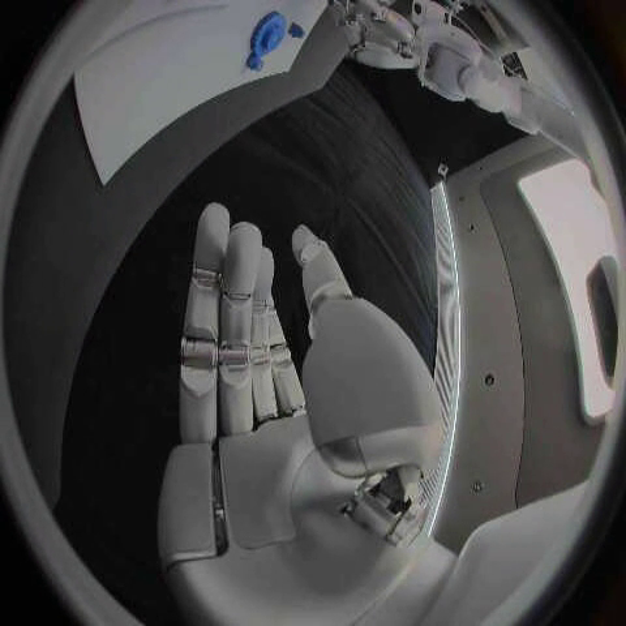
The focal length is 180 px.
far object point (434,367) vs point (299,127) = Point (434,367).
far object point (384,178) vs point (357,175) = Point (384,178).
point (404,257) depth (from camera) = 110.3 centimetres.
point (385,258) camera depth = 96.5 centimetres.
